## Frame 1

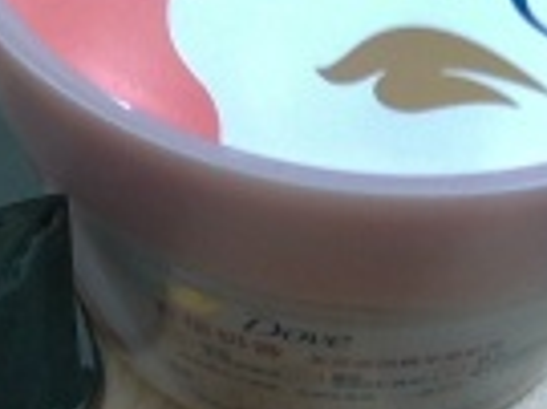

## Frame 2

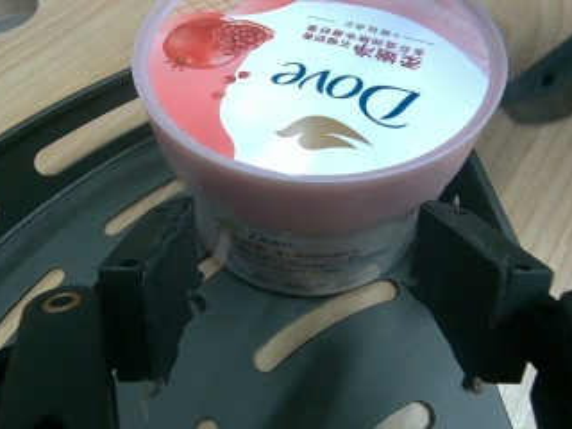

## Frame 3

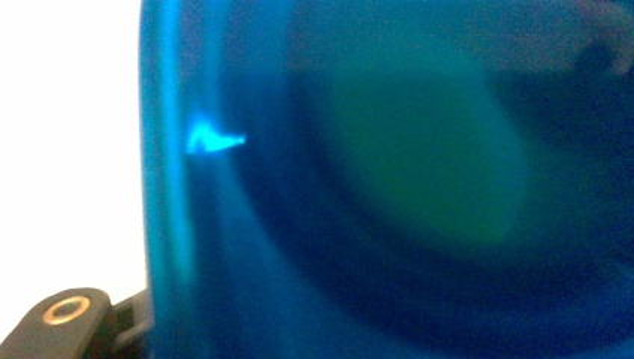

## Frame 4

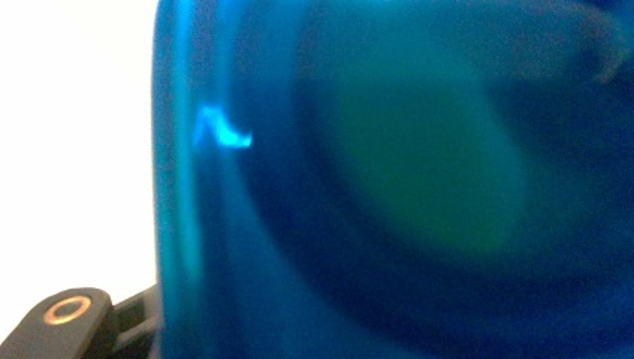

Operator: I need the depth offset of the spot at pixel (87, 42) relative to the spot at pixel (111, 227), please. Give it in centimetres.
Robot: 3.6 centimetres
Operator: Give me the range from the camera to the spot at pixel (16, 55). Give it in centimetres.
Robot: 26.0 centimetres
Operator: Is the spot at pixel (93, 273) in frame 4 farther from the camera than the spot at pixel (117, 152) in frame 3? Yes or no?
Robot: Yes
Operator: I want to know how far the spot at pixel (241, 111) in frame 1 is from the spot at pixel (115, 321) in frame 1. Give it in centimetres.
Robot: 4.9 centimetres
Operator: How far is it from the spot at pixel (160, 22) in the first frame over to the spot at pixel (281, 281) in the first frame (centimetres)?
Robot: 2.4 centimetres
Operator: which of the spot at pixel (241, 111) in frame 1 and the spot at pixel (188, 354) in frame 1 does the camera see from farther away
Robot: The spot at pixel (188, 354) in frame 1
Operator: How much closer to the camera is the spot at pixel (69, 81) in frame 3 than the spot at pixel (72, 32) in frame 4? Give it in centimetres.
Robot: 6.9 centimetres
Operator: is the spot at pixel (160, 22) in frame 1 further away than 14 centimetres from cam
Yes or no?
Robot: No
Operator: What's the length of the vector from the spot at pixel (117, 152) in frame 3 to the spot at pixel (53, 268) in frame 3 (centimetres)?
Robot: 7.1 centimetres
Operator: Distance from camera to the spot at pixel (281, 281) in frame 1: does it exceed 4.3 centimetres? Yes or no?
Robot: Yes
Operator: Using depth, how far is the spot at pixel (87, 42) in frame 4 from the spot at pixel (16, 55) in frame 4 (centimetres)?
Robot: 5.6 centimetres
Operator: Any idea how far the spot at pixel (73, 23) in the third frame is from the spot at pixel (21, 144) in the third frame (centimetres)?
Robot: 8.1 centimetres
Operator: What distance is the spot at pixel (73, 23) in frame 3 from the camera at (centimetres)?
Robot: 20.1 centimetres
